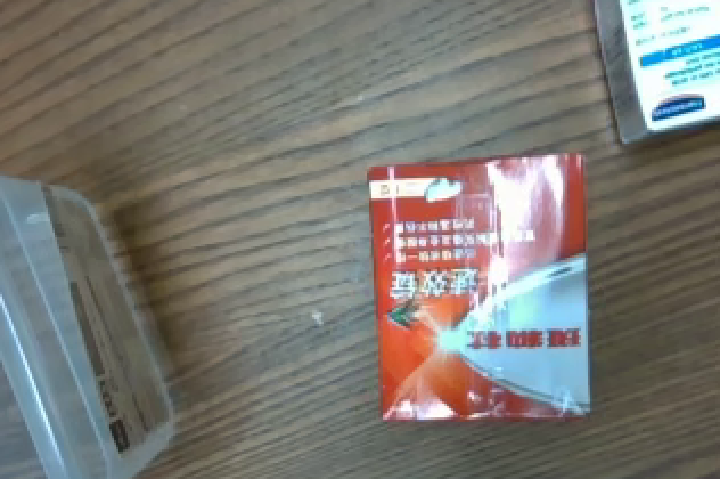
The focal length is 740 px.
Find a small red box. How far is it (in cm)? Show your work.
Location: (475, 220)
Edge pixels: (475, 163), (487, 418)
Span in the image = √((487 - 475)² + (418 - 163)²) = 255 px
True span ≈ 8.5 cm
Depth = focal length × true span / span in the image = 740 × 8.5 / 255 = 24.7 cm
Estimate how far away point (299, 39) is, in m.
0.278
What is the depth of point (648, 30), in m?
0.222
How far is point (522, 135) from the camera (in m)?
0.268
